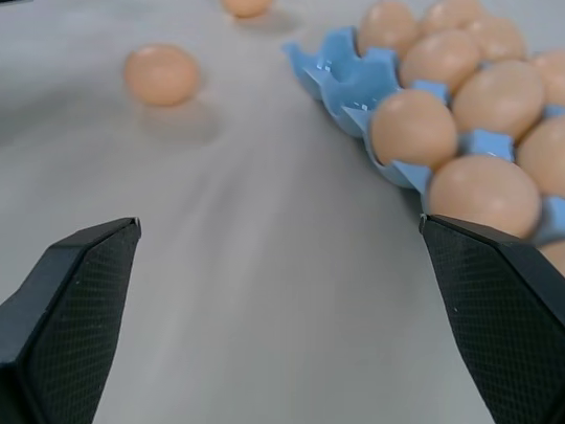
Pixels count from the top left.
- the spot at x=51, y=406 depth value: 6 cm
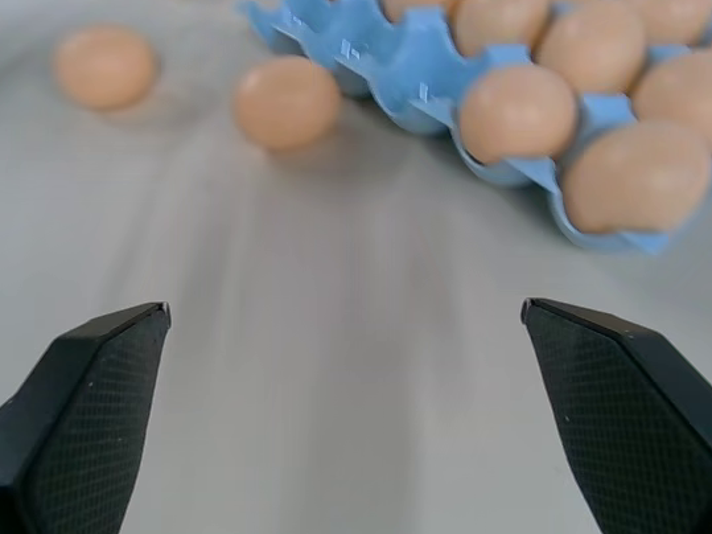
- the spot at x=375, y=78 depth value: 24 cm
